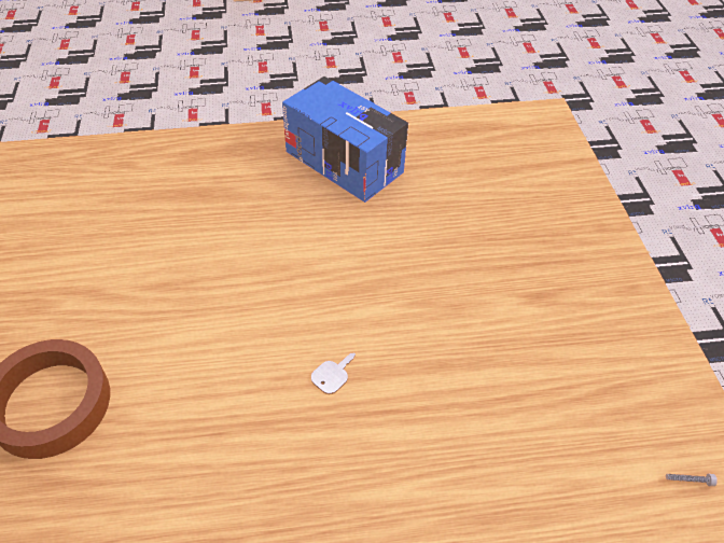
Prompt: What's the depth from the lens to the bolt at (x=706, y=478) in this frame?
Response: 53.3 cm

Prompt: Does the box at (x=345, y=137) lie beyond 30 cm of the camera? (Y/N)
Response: Y

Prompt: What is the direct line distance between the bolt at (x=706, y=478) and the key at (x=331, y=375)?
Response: 30.7 cm

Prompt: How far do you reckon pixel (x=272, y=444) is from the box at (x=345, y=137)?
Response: 31.8 cm

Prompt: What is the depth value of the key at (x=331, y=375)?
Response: 58.5 cm

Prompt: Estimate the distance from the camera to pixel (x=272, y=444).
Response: 54.6 cm

